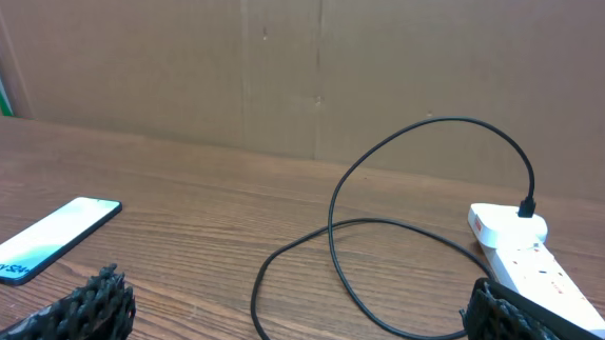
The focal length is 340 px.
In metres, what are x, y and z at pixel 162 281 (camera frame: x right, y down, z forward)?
(-0.145, 0.116, 0.355)

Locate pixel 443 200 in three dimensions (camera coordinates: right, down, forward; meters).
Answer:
(0.217, 0.047, 0.524)

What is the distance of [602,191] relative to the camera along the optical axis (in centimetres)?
53.5

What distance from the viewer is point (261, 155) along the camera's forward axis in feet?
2.22

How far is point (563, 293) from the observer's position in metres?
0.32

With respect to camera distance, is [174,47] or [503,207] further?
[174,47]

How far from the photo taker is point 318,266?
38.1cm

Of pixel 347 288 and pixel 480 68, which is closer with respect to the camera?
pixel 347 288

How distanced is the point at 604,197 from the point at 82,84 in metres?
1.06

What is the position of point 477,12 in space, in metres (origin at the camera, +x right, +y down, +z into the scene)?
(0.254, -0.229, 0.488)

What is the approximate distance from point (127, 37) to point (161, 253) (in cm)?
51.9

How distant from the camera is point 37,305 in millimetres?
322

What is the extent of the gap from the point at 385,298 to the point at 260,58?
18.04 inches

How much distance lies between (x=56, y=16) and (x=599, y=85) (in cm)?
102.6

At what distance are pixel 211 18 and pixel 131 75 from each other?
24.5 cm

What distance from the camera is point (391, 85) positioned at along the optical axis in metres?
0.56

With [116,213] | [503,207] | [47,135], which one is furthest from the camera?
[47,135]

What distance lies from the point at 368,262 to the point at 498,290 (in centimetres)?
31.8

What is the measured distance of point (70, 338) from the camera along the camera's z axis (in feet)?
0.23

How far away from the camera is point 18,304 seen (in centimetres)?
32.2

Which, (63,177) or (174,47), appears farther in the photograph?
(174,47)

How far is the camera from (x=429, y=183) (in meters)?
0.58

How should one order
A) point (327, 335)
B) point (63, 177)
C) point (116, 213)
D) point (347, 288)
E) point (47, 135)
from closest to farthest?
point (327, 335)
point (347, 288)
point (116, 213)
point (63, 177)
point (47, 135)
